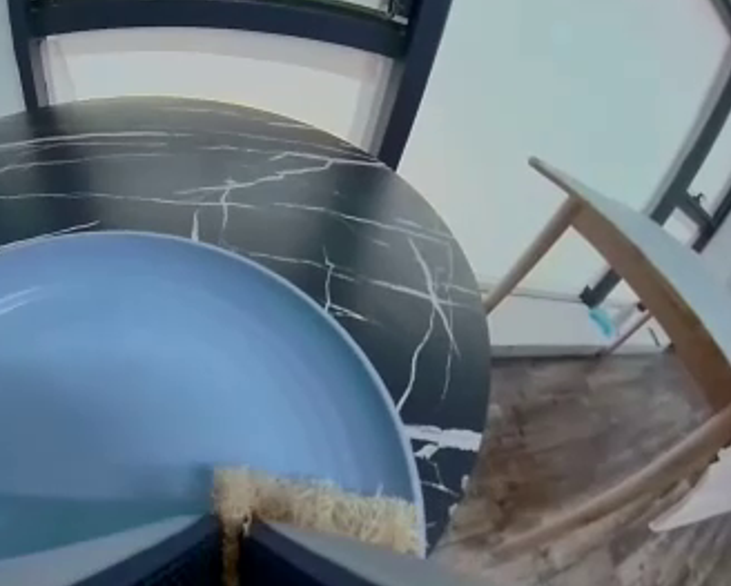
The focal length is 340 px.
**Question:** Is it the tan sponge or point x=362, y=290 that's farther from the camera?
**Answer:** point x=362, y=290

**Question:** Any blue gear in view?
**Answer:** No

